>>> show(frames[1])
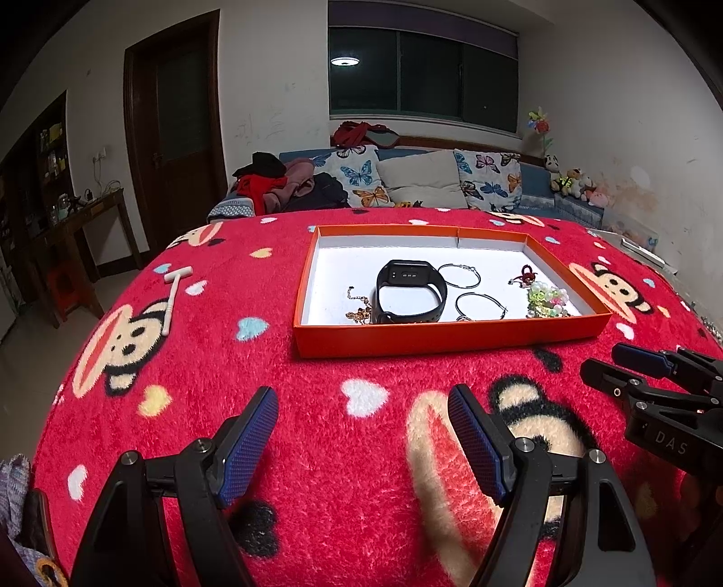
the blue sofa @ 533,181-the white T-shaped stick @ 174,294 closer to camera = white T-shaped stick
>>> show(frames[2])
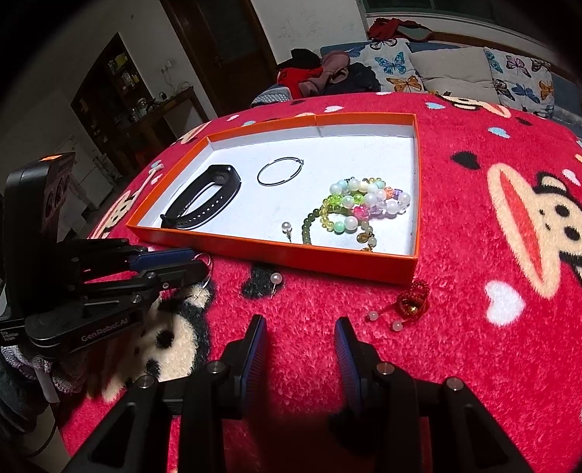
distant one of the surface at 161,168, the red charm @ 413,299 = surface at 161,168
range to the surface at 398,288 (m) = 0.131
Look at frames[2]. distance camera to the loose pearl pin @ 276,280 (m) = 0.158
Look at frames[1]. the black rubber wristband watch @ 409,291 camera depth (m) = 0.268
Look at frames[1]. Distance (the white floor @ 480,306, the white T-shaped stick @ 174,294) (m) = 0.333
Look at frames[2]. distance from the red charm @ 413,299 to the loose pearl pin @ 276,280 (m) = 0.088
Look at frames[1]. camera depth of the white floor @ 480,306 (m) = 0.250
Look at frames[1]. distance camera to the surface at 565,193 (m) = 1.698
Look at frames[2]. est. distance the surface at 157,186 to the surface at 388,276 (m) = 0.296
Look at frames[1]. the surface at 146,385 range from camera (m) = 0.171
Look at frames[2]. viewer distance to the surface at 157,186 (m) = 0.282
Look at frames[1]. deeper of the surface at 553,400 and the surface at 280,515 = surface at 553,400
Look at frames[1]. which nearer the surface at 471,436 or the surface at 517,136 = surface at 471,436
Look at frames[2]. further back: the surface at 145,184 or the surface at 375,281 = surface at 145,184
